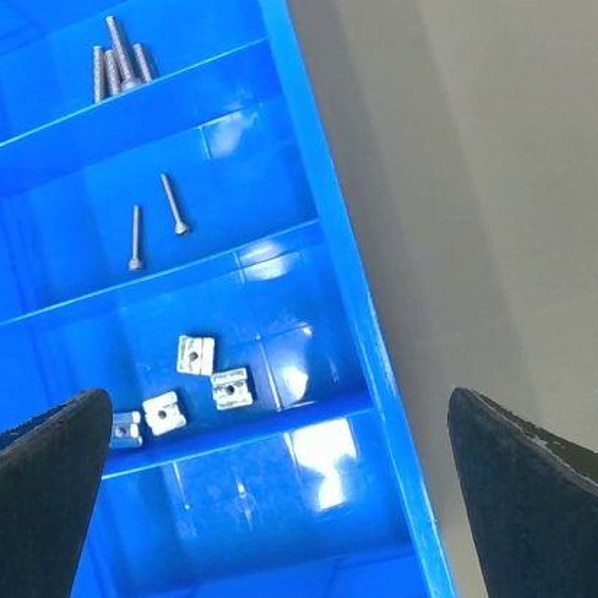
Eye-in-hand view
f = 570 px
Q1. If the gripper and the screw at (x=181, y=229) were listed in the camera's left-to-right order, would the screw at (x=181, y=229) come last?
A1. No.

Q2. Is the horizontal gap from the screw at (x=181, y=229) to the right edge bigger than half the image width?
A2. Yes.

